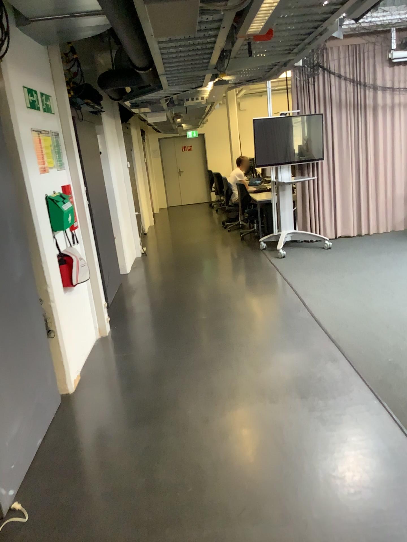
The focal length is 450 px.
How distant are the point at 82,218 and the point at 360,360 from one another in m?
2.42

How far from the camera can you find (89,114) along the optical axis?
15.4 feet

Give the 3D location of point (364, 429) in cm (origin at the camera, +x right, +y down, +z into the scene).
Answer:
(89, 90, 246)

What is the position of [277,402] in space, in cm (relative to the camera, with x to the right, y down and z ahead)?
(47, 86, 281)

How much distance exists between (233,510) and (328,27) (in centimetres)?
260

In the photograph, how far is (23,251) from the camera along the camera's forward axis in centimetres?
264

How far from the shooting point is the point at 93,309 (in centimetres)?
401

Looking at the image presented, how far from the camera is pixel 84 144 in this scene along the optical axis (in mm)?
4535

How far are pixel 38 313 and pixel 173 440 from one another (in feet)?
3.65

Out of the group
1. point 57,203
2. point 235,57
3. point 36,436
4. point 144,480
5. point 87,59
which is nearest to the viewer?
point 144,480

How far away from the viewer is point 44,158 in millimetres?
3211

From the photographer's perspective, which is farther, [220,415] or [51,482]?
[220,415]

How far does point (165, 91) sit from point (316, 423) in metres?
2.93

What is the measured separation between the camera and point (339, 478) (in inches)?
83.8

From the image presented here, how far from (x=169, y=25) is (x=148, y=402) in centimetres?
221

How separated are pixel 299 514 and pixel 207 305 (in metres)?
2.88

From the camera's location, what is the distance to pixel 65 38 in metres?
3.31

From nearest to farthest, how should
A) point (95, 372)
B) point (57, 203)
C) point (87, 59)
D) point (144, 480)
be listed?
point (144, 480) → point (57, 203) → point (95, 372) → point (87, 59)

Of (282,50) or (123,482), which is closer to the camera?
(123,482)

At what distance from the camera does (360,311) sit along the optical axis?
407 centimetres

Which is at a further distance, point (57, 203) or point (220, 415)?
point (57, 203)

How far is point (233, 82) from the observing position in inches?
154

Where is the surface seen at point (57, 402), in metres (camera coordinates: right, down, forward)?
(-0.97, 0.92, 3.01)
